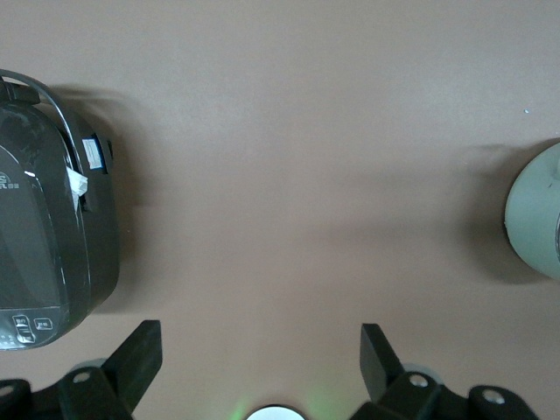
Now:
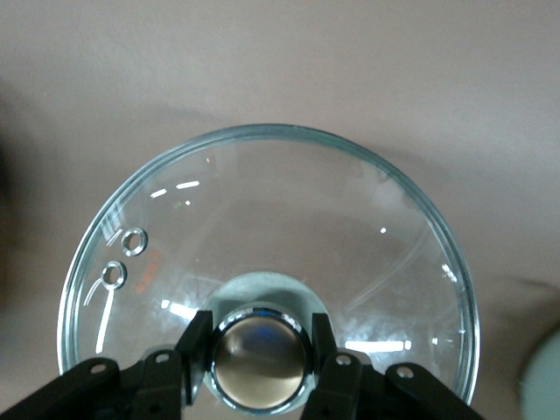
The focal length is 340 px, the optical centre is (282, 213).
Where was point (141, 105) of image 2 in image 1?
[207, 86]
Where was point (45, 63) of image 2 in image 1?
[145, 74]
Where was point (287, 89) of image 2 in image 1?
[296, 54]
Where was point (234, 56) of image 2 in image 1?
[260, 41]
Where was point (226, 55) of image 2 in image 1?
[254, 42]
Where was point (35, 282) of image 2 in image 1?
[153, 226]
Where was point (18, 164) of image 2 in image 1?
[135, 144]
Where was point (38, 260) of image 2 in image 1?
[153, 209]
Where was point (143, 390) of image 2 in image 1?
on the gripper
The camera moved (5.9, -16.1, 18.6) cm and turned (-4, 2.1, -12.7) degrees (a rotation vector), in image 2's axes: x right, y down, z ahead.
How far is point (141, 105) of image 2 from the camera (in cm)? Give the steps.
In image 1: (207, 86)
Lens distortion: small
Corrected for the turn = (207, 86) rotated by (4, -2.1, 12.7) degrees = (225, 42)
Shift in x = 225 − 141 = 84 px
Pixels from centre = 225 − 282 = -57 px
Depth = (focal length × move right − pixels from centre × move ahead) / shift = (340 × 5.9 − (-57) × 18.6) / 84 = (2006 − (-1060.2)) / 84 = 3066.2 / 84 = 36.5 cm
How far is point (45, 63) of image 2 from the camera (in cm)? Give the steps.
In image 1: (145, 74)
Lens distortion: small
Corrected for the turn = (145, 74) rotated by (4, -2.1, 12.7) degrees = (164, 13)
Shift in x = 164 − 45 = 119 px
Pixels from centre = 164 − 282 = -118 px
Depth = (focal length × move right − pixels from centre × move ahead) / shift = (340 × 5.9 − (-118) × 18.6) / 119 = (2006 − (-2194.8)) / 119 = 4200.8 / 119 = 35.3 cm
